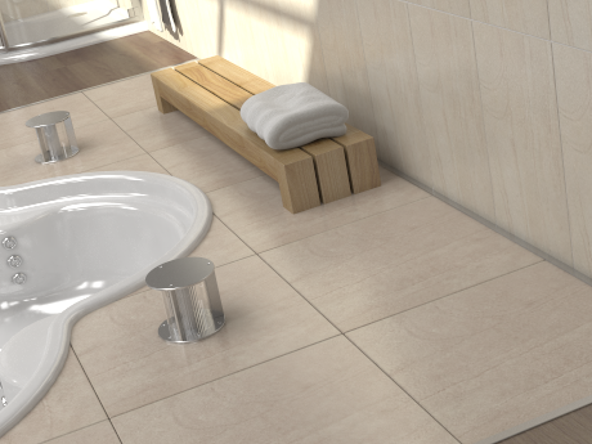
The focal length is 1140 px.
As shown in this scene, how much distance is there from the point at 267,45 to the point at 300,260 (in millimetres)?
1329

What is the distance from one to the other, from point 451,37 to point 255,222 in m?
0.72

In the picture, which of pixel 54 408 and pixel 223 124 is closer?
pixel 54 408

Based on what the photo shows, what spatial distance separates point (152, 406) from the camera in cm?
222

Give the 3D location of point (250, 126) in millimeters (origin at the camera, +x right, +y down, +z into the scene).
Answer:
(-127, -264, 3152)

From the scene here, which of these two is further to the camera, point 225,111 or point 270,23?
point 270,23

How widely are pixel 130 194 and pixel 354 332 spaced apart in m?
1.30

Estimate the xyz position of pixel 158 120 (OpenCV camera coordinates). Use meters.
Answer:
(-0.48, -0.36, 3.98)

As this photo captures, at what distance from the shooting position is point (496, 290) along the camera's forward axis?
7.89ft

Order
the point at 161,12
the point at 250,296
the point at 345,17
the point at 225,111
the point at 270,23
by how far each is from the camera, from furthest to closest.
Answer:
the point at 161,12 > the point at 270,23 > the point at 225,111 > the point at 345,17 > the point at 250,296

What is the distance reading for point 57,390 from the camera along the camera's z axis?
2336 mm

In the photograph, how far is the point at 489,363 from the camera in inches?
84.5

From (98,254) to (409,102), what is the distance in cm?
116

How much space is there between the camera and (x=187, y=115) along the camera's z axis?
3717mm

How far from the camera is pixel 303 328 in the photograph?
7.86 ft

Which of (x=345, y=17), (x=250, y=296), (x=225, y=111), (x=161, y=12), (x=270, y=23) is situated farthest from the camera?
(x=161, y=12)

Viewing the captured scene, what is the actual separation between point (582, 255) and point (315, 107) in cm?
90

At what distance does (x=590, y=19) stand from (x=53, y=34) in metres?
3.60

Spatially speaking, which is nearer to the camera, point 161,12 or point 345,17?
point 345,17

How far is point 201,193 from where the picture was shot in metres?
3.18

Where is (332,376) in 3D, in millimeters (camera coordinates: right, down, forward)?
(70, 295, 2202)

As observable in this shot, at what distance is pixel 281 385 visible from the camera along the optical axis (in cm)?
220

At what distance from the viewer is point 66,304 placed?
3.56 meters
